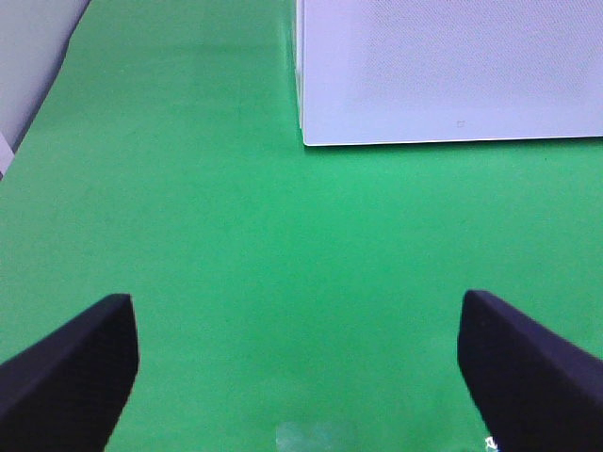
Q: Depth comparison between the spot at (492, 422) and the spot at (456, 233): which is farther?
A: spot at (456, 233)
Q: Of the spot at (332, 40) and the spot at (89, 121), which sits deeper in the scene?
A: spot at (89, 121)
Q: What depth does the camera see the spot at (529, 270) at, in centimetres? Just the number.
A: 39.4
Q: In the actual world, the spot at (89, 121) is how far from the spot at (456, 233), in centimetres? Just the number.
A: 42.8
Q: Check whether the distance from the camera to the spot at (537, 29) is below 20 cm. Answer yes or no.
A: no
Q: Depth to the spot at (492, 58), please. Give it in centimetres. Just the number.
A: 41.5
